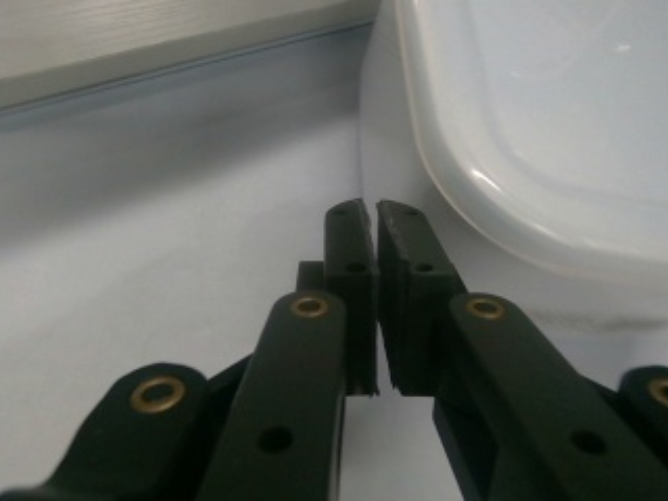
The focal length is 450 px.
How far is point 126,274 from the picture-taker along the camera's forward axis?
123 millimetres

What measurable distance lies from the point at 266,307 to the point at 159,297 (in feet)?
0.094

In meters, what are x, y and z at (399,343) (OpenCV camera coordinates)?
(0.012, 0.017, 0.083)

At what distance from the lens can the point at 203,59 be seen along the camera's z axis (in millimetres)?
161

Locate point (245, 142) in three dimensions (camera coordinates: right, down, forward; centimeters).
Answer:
(-3.0, -3.6, 15.2)

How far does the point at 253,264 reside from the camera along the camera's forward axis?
0.437 feet

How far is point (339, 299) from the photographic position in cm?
7.7

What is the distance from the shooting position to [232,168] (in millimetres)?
147

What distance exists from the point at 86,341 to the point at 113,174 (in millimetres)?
51

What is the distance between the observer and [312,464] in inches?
1.88

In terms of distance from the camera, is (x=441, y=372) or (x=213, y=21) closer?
(x=441, y=372)

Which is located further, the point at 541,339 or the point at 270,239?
the point at 270,239

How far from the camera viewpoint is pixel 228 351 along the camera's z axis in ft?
0.394

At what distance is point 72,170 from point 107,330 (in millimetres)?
52

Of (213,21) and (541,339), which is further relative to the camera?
(213,21)

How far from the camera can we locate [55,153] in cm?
13.4

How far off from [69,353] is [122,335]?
1.2 centimetres
